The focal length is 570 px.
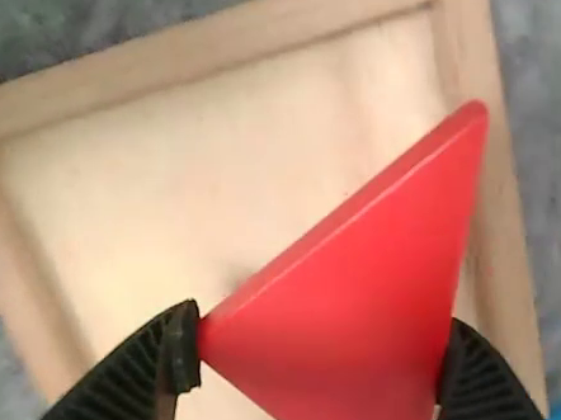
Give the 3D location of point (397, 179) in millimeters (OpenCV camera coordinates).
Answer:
(20, -5, 98)

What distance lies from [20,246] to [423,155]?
9.2 centimetres

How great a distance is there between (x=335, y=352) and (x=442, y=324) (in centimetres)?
2.1

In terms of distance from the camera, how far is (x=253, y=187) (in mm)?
133

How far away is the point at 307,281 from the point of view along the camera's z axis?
0.342 feet

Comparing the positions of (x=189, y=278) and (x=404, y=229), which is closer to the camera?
(x=404, y=229)

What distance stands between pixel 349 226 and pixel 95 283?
68 millimetres

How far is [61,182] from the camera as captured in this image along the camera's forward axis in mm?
131

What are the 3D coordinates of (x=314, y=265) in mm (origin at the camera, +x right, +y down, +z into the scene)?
(6, 10, 103)

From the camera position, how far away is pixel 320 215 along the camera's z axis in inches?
5.37

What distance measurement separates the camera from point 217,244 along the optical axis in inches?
5.36

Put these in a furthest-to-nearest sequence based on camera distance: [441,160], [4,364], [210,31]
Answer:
1. [4,364]
2. [210,31]
3. [441,160]

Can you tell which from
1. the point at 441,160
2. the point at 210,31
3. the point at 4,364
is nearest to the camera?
the point at 441,160

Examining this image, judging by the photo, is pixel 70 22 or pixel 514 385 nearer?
pixel 514 385

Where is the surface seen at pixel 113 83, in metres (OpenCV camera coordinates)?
(-0.035, -0.027, 0.122)

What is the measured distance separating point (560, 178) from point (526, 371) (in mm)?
51

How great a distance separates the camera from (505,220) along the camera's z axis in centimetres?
14.1

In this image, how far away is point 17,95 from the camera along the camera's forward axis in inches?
4.77

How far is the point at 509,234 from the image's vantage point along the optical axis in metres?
0.14

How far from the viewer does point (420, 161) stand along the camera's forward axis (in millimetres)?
97

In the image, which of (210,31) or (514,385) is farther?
(210,31)

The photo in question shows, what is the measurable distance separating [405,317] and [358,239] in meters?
0.02
